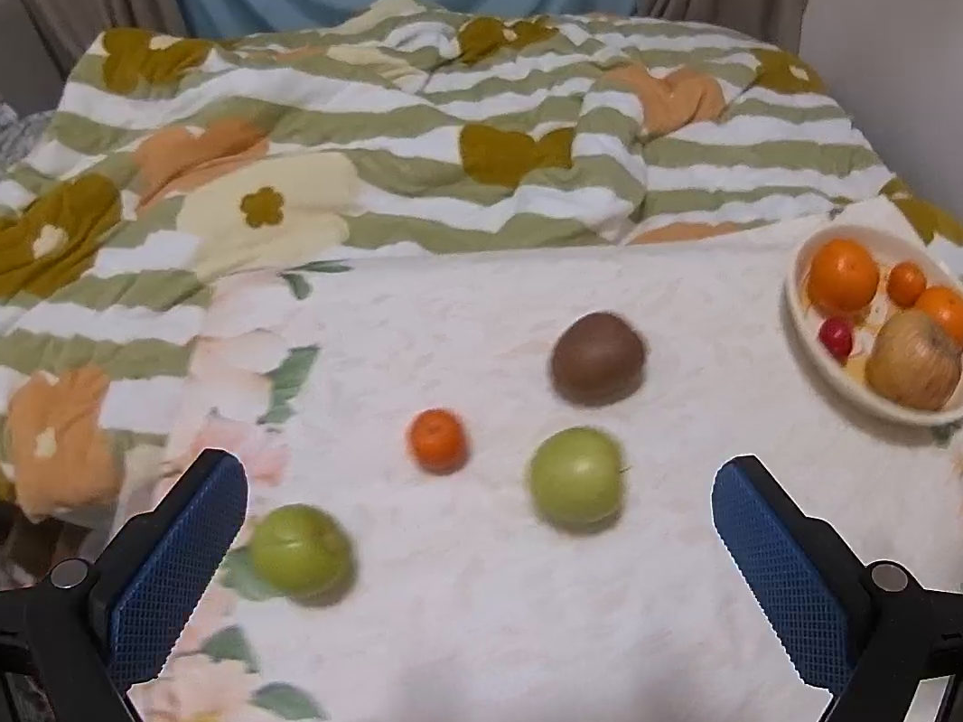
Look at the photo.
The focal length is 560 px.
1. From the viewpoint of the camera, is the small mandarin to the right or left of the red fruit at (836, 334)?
Left
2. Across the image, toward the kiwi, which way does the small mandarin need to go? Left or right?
Right
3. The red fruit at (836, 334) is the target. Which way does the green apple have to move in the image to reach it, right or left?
Right
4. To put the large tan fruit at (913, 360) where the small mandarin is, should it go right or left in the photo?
Left
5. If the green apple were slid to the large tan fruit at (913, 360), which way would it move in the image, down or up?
Up
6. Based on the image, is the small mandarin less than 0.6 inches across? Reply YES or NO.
NO
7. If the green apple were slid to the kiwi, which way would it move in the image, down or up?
Up
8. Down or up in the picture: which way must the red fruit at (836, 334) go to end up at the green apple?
Down
